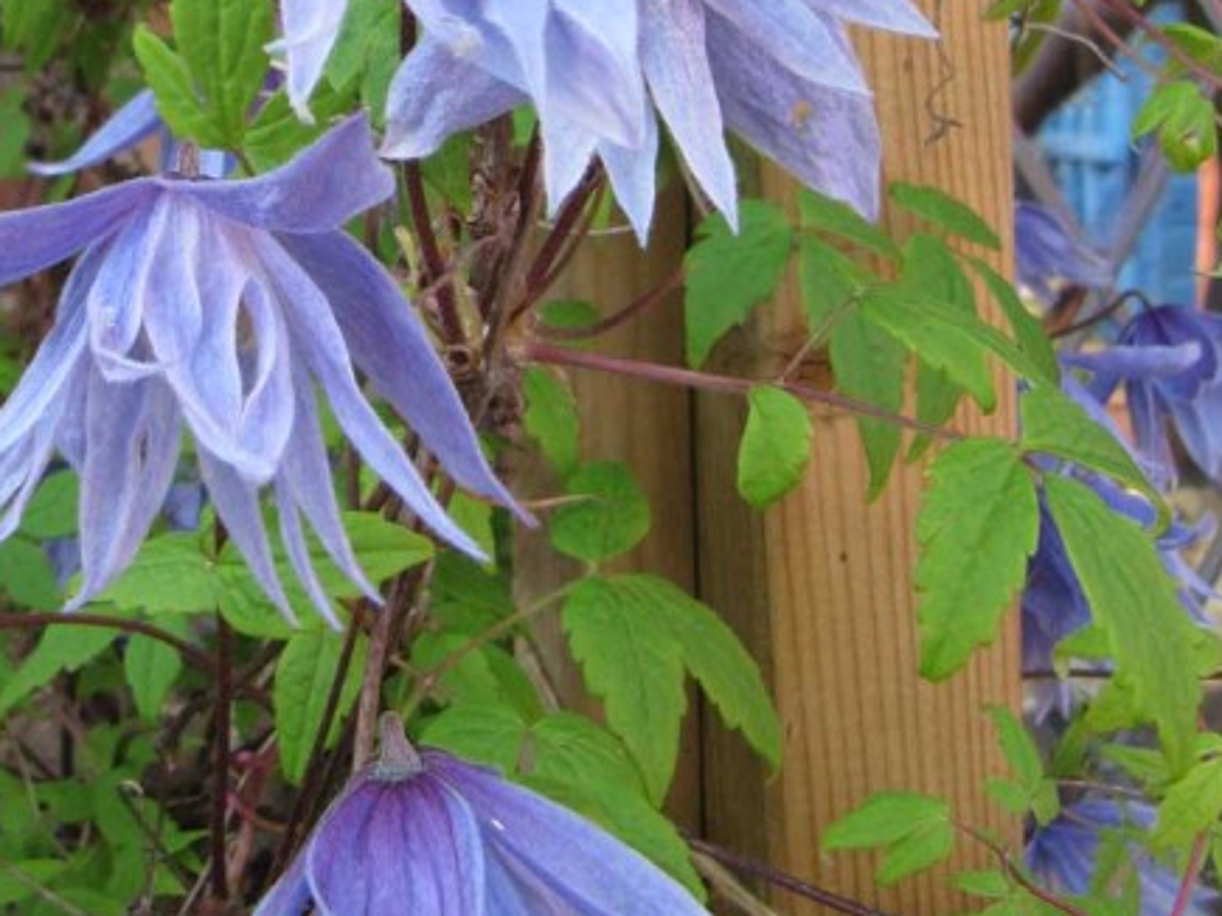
Could you work out the distance between the serrated leaf at column 973, row 546 and the green leaf at column 1133, row 605, in m? Leave out the unit.
Answer:
0.019
what depth is the green leaf at column 1133, row 605 at
[m] Leave out the unit.
Answer:
0.381
